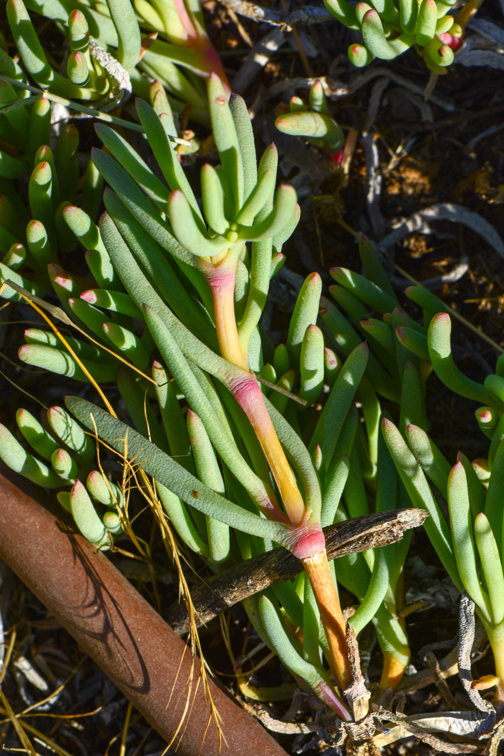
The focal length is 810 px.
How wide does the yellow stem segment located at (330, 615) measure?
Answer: 0.5 centimeters
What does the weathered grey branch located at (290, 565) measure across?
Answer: 0.7 centimeters
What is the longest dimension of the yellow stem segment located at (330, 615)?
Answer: 3.4 centimeters
